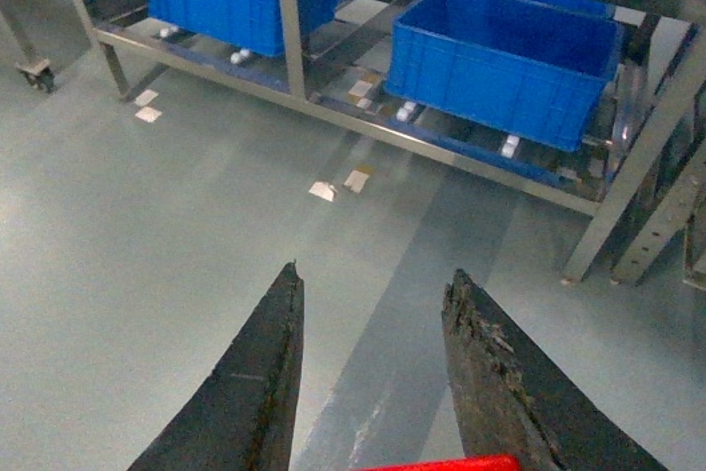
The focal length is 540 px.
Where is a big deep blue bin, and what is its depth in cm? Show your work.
Pixel: (519, 67)
Edge pixels: (394, 25), (603, 90)
Span in the image = √((603 - 394)² + (90 - 25)²) = 219 px
Physical span ≈ 41.4 cm
Depth = focal length · physical span / span in the image = 540 · 41.4 / 219 = 102.1 cm
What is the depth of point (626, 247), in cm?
109.2
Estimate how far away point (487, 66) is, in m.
1.044
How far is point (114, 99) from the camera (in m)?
1.625
